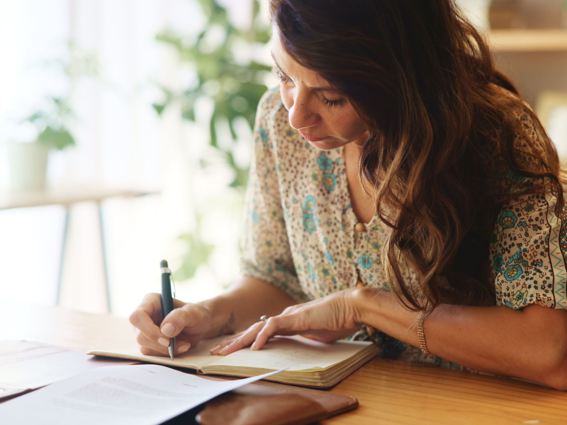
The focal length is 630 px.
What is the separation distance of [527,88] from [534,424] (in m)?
1.80

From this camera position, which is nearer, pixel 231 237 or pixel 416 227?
pixel 416 227

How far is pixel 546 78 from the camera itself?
104 inches

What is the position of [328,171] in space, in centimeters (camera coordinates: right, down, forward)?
(9, -8, 123)

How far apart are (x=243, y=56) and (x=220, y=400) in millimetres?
2414

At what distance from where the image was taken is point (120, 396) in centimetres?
76

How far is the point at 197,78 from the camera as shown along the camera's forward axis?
2.63 m

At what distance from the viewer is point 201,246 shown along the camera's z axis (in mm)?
2764

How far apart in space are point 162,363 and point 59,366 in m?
0.15

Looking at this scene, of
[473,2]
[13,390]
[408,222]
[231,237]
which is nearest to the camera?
[13,390]

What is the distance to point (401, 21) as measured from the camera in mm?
893

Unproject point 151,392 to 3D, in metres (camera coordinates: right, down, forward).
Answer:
(-0.16, 0.22, 0.77)

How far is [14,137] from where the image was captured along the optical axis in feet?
7.08

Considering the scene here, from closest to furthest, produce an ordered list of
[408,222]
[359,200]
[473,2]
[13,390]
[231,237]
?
[13,390] → [408,222] → [359,200] → [473,2] → [231,237]

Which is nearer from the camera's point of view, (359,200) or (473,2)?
(359,200)

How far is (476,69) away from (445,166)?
0.23 metres

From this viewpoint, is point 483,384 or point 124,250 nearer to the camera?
point 483,384

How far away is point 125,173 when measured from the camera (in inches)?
111

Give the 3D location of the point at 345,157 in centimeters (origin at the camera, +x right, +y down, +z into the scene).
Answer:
(12, -11, 122)

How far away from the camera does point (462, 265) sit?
3.38ft

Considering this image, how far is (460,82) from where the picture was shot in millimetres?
954

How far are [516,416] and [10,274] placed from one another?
2.00 metres

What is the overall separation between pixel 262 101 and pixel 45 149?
1.17m
